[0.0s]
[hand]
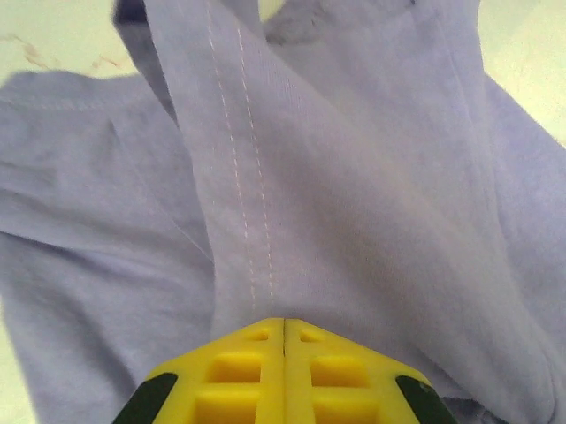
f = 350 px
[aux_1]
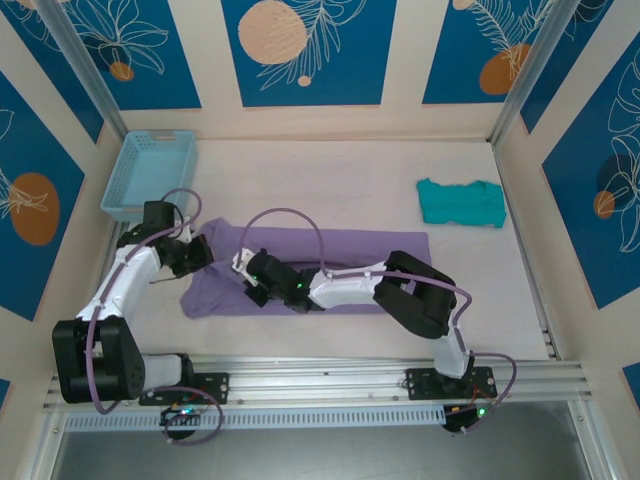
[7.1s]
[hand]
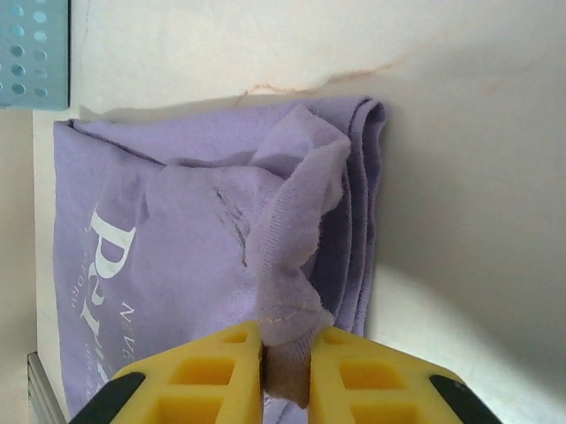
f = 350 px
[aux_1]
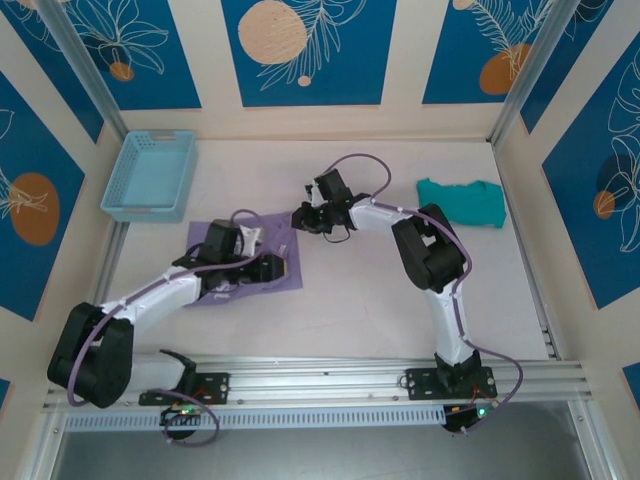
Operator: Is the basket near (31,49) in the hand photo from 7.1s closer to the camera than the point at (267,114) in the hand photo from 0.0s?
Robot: No.
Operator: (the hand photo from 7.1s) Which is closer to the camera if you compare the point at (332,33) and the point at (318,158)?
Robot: The point at (318,158).
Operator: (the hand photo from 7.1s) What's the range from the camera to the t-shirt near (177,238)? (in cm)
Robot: 17.2 cm.
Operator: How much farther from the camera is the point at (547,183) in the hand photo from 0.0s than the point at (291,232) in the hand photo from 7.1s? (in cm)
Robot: 9.9 cm.
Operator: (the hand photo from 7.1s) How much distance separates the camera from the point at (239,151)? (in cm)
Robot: 14.9 cm.
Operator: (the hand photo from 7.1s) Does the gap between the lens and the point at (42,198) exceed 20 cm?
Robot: Yes.
